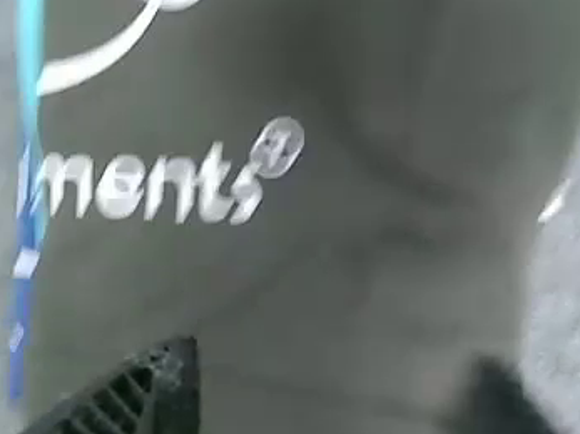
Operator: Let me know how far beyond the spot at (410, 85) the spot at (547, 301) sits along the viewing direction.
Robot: The front-to-back separation from the spot at (410, 85) back to the spot at (547, 301) is 6.9 cm.
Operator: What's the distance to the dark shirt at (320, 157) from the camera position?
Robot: The estimated depth of the dark shirt at (320, 157) from the camera is 22.0 cm.
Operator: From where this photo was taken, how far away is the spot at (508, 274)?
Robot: Seen from the camera, the spot at (508, 274) lies at a depth of 23.1 cm.
